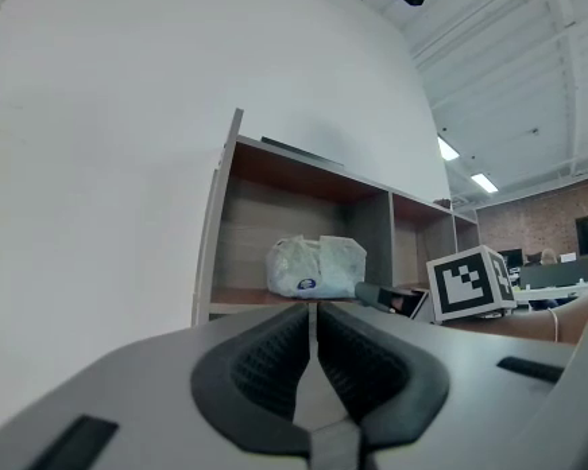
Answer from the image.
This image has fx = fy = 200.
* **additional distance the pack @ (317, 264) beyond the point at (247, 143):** 58 millimeters.
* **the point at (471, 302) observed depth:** 151 millimeters.
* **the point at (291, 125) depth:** 460 millimeters.
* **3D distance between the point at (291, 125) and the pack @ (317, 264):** 352 millimeters.
